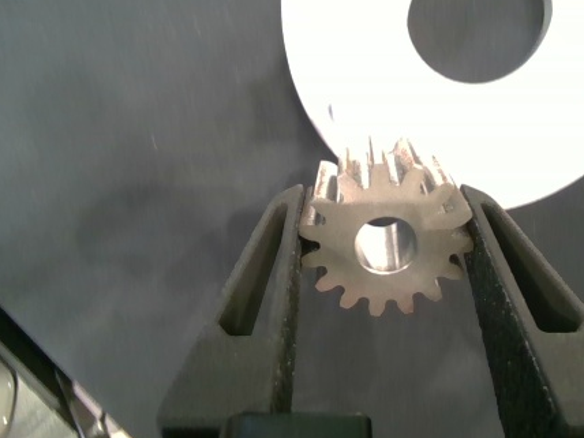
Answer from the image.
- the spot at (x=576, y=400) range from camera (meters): 0.060
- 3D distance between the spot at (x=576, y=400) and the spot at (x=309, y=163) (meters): 0.130
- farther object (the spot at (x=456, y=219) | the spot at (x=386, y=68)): spot at (x=386, y=68)
